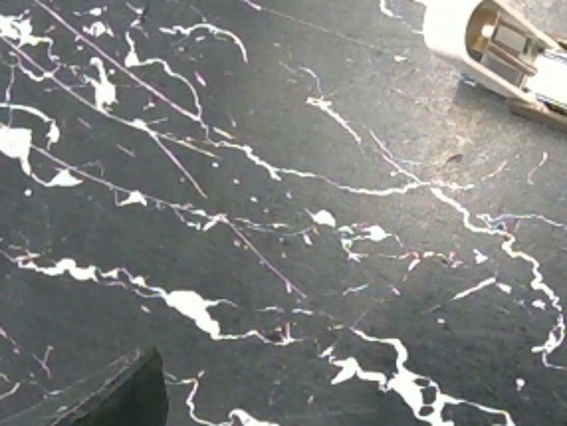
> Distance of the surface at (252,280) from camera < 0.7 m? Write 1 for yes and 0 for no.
1
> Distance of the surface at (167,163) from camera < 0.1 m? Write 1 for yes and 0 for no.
0
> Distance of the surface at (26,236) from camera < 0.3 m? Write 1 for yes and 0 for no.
0
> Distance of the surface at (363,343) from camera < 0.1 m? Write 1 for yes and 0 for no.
0
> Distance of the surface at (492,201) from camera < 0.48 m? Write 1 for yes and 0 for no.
1
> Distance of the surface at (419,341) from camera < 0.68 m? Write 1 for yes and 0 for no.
1
